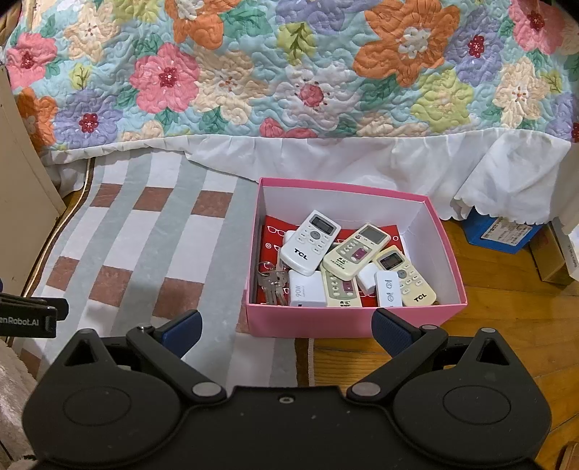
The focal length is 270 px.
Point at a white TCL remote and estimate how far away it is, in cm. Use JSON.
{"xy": [309, 242], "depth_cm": 39.0}
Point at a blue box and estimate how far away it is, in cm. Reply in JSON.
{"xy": [499, 231], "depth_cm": 45.4}
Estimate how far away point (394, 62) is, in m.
0.283
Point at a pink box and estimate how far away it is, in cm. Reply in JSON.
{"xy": [347, 322], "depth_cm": 31.2}
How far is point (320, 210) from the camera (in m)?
0.442
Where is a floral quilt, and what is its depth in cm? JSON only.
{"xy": [290, 72], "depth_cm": 34.3}
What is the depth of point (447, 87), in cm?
32.8
